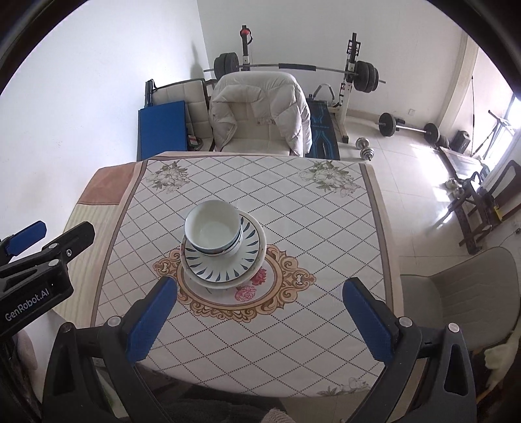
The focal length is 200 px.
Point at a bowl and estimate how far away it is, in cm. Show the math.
Position in the image: (212, 225)
Endpoints: (184, 231), (240, 224)
Apparent size = √((240 - 184)² + (231 - 224)²) = 56 px
Physical size ≈ 11.6 cm
Distance = focal length · physical size / apparent size = 200 · 11.6 / 56 = 41.4 cm
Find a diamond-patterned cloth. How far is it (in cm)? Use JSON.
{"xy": [312, 207], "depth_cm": 54.1}
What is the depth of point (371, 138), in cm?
181.2
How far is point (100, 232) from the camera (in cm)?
54.7
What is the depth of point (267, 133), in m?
1.14
